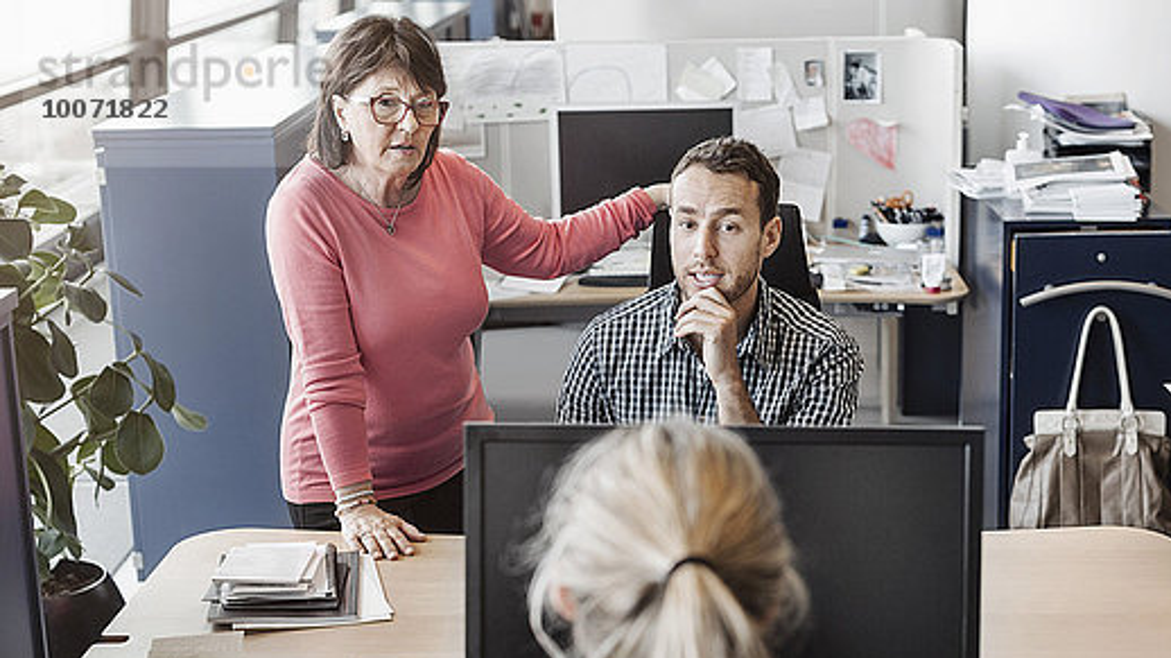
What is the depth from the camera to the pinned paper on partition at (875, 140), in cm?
466.8
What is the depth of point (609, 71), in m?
4.660
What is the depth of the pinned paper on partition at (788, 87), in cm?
465.2
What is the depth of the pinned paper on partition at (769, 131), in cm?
467.2
